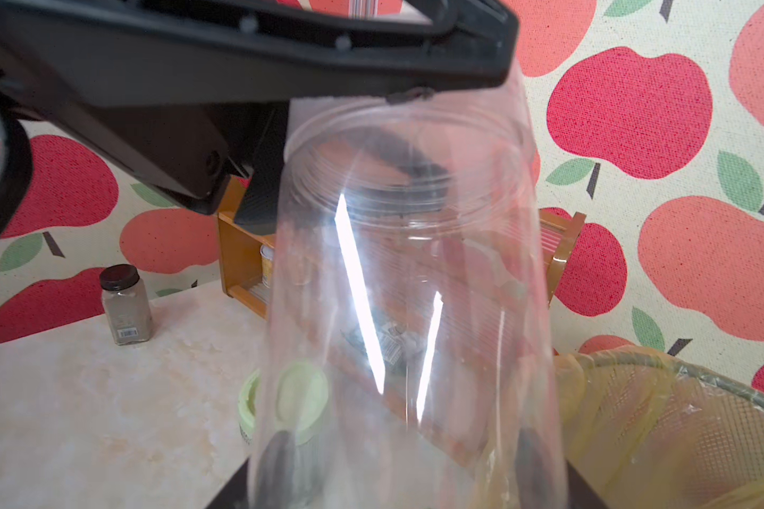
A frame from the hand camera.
Query: The jar seen at <126, 304> — real length? Report lengths in centimeters. Tell me briefly.
Result: The real-world length of the jar seen at <126, 304> comes to approximately 11.1 cm.
